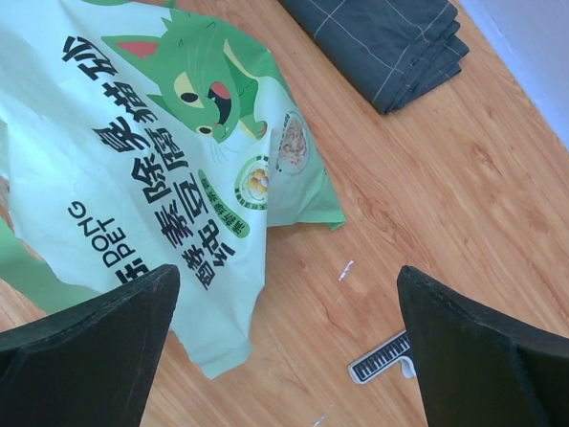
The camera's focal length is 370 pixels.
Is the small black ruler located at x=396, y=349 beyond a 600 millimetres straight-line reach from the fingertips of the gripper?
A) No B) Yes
A
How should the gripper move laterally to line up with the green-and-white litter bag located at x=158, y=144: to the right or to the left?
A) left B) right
A
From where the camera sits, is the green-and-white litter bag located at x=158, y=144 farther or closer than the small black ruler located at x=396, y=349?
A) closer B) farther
A
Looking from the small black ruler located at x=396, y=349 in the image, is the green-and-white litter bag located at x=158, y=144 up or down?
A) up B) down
A
